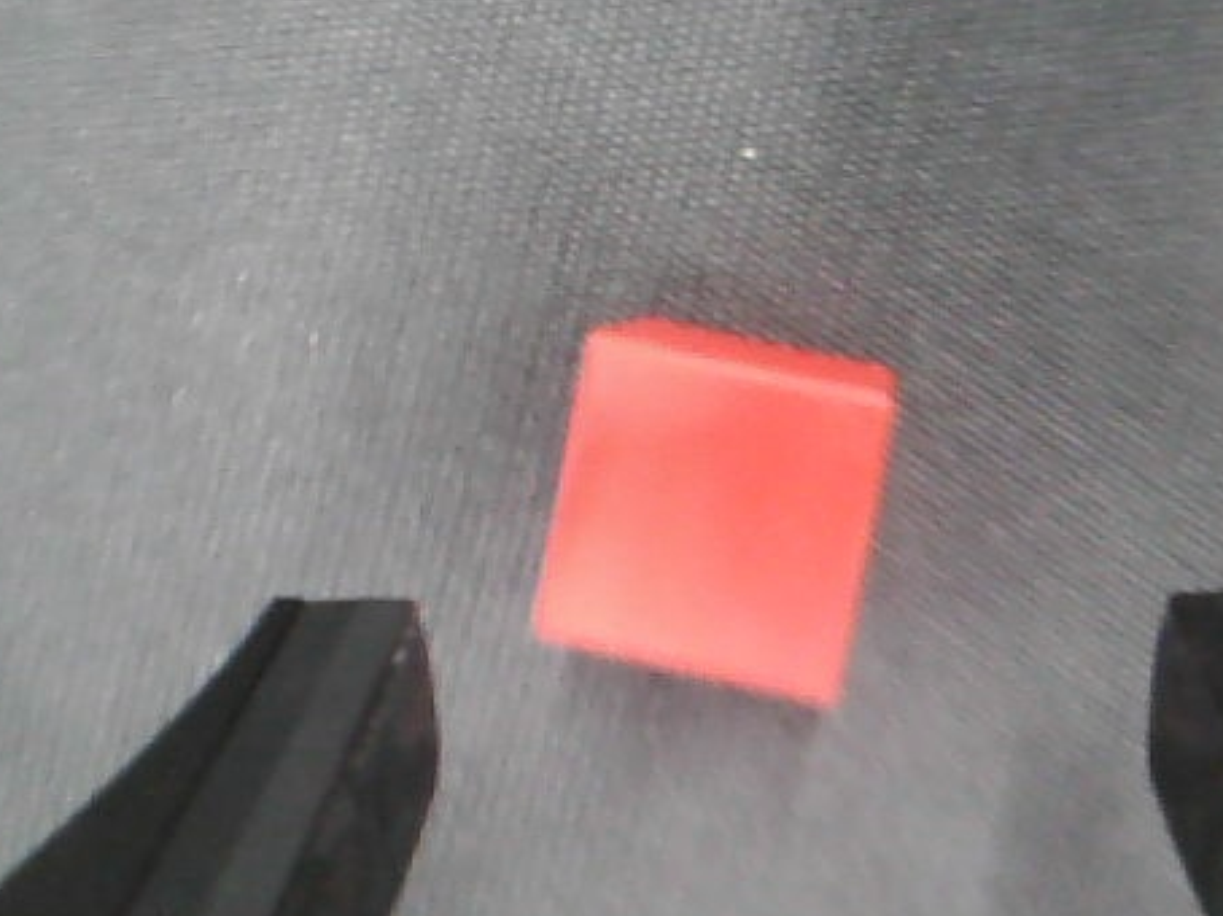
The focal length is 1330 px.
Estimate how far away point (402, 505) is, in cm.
17.9
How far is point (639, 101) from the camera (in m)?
0.175
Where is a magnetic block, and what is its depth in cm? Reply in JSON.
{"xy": [720, 456], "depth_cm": 14.2}
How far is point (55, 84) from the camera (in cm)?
17.9
